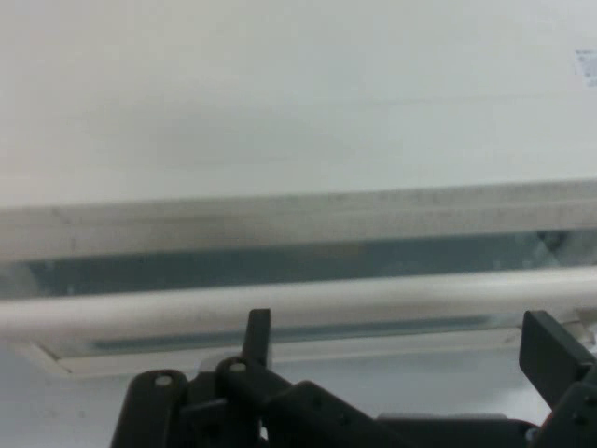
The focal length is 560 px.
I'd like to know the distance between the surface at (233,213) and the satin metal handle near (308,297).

The estimated distance from the satin metal handle near (308,297) to the surface at (233,213) is 5.7 cm.

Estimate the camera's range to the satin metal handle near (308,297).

The estimated depth of the satin metal handle near (308,297) from the camera is 26.9 cm.

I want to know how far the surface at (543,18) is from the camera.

The estimated depth of the surface at (543,18) from the camera is 33.3 cm.

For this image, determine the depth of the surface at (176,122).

The picture puts the surface at (176,122) at a depth of 29.5 cm.

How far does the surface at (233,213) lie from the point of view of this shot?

The z-distance from the camera to the surface at (233,213) is 28.3 cm.

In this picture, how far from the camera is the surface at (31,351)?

The surface at (31,351) appears at a camera distance of 44.6 cm.

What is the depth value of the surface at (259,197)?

The camera sees the surface at (259,197) at a depth of 27.5 cm.

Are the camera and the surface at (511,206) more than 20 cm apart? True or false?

True.

